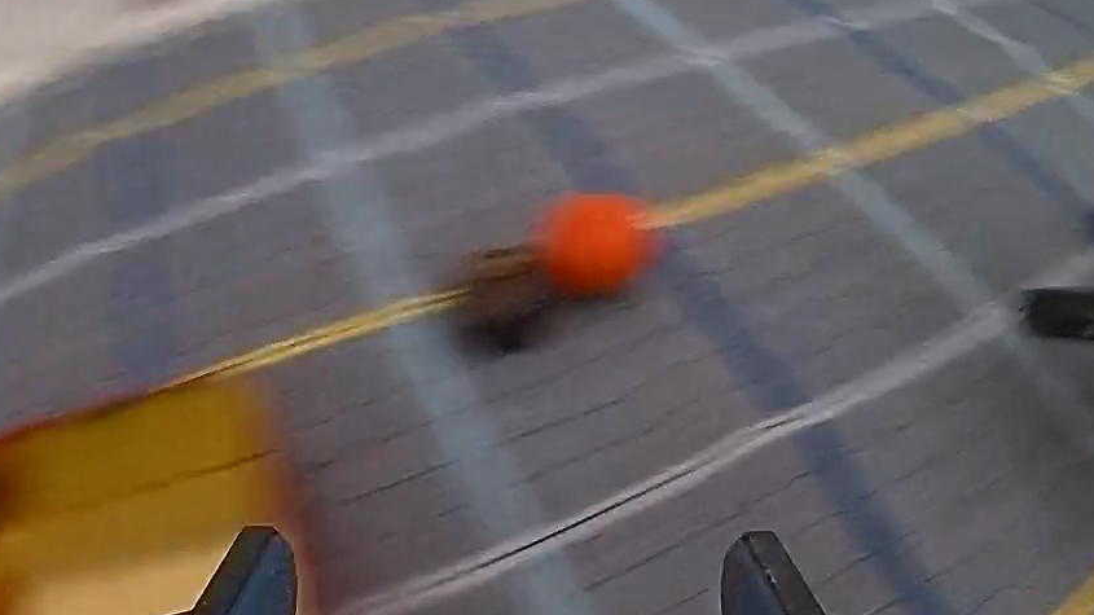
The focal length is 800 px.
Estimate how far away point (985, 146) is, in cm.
34.4
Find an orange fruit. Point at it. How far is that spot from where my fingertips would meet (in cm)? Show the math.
Where the fingertips would meet: at (501, 539), depth ≈ 13.1 cm
Orange fruit: at (598, 241), depth ≈ 28.0 cm
Ahead = object depth - fingertip depth = 28.0 - 13.1 = 14.9 cm
Right of the fingertips ≈ 3.4 cm
Down from the fingertips ≈ -6.7 cm
Straight-line distance = √(ahead² + right² + down²) = √(14.9² + 3.4² + (-6.7)²) = 16.7 cm
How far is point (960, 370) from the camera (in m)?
0.261
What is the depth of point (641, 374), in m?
0.273
